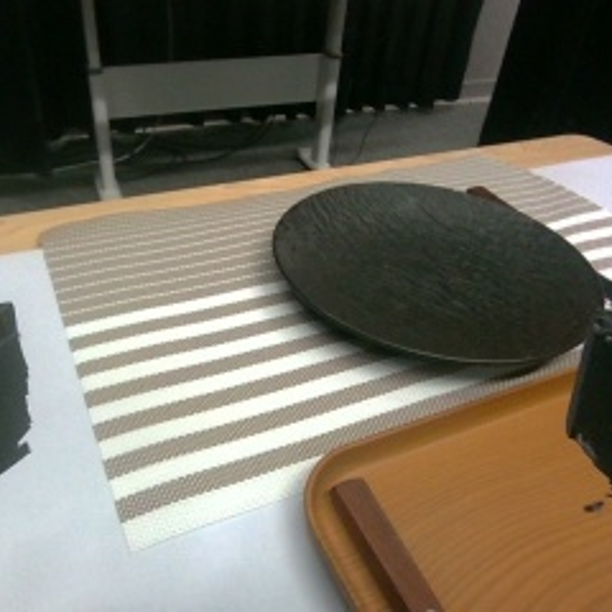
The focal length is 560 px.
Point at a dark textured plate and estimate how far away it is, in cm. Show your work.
Position in the image: (429, 271)
Edges: (275, 241), (600, 306)
Size in pixels = sqrt((600 - 275)^2 + (306 - 241)^2) = 331 px
Real size ≈ 20.1 cm
Depth = focal length * real size / size in pixels = 560 * 20.1 / 331 = 34.0 cm
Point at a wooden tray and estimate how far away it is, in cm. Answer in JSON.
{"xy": [516, 534], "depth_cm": 22.9}
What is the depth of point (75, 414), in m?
0.276
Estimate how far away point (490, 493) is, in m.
0.245
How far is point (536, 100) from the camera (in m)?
1.406
